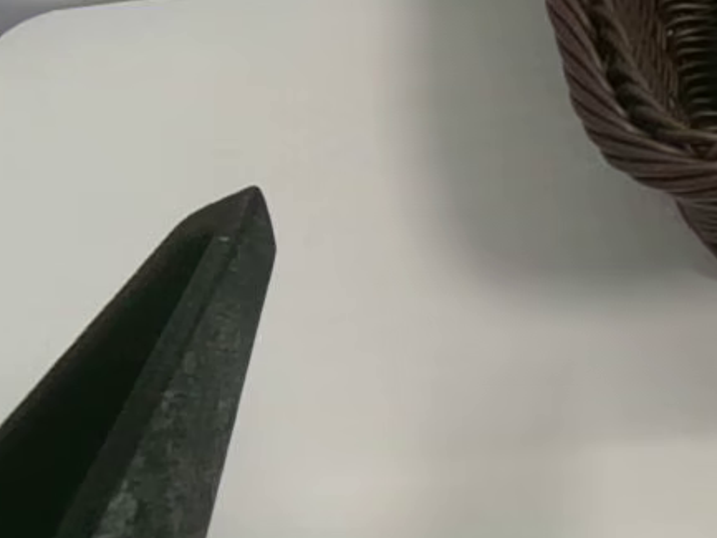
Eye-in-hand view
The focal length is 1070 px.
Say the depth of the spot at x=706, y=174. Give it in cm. approximately 21.4 centimeters
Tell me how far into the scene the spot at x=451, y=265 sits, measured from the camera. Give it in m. approximately 0.340 meters
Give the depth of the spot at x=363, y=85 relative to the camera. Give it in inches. approximately 15.5 inches
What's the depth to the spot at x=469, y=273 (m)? approximately 0.336 meters
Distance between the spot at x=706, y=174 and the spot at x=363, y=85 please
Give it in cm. approximately 19.8 centimeters
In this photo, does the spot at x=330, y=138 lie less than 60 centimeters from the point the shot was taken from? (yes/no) yes
